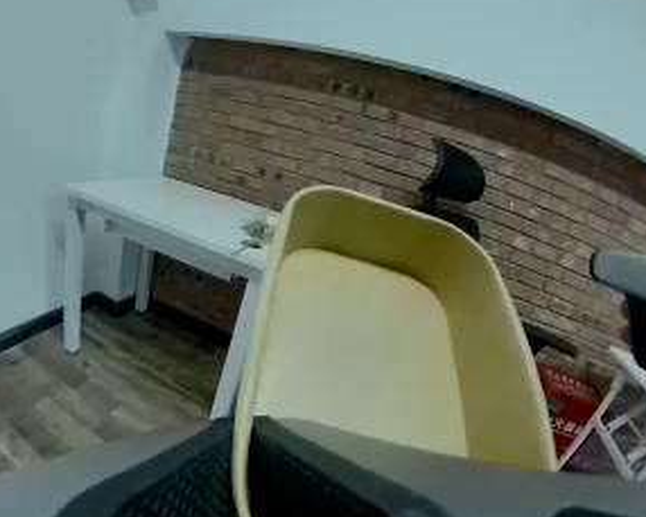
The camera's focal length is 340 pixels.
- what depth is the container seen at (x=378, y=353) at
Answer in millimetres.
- 170mm
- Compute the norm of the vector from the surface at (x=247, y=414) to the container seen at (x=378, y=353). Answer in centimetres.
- 8.7cm
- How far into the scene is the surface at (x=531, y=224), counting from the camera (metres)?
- 1.282m
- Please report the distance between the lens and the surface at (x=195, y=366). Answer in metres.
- 1.437m
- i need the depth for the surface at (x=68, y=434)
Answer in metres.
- 0.852m
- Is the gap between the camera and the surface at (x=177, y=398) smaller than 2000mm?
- Yes
